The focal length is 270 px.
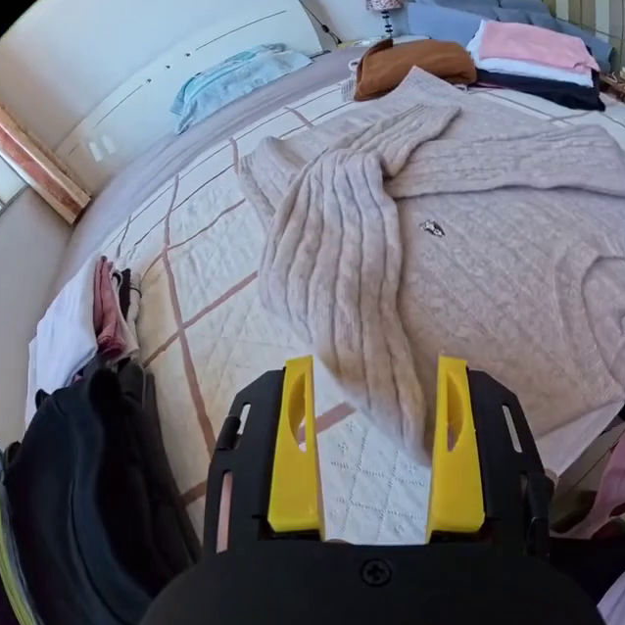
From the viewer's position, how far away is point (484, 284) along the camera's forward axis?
217 mm

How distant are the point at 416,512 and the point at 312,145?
594 millimetres

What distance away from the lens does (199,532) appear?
0.214 m

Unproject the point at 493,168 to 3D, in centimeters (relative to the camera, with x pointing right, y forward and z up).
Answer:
(20.6, 26.7, 18.7)

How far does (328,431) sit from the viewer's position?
0.219m

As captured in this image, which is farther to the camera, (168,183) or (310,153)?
(168,183)

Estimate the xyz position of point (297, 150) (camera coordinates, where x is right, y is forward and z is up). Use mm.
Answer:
(-41, 514, 324)

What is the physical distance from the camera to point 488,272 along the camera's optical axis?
220mm

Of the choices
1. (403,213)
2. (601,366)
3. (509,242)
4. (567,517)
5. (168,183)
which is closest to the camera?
(601,366)

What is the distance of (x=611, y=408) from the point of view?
0.154 metres

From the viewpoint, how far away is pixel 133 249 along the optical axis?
62.5cm

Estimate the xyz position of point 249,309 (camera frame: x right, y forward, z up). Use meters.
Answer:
(-0.076, 0.330, 0.005)

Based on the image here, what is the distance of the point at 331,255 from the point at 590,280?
0.865ft

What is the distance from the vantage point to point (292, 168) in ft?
1.445

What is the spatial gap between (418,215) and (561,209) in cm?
17.7

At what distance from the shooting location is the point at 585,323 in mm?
167

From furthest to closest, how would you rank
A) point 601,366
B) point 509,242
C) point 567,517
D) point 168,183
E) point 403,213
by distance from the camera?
point 168,183, point 567,517, point 403,213, point 509,242, point 601,366

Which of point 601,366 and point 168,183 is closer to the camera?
point 601,366

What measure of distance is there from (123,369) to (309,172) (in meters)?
0.380

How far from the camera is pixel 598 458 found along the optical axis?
1.470 feet

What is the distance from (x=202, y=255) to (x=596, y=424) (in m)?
0.575

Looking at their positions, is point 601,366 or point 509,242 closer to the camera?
point 601,366

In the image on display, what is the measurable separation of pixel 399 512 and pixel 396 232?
0.835ft
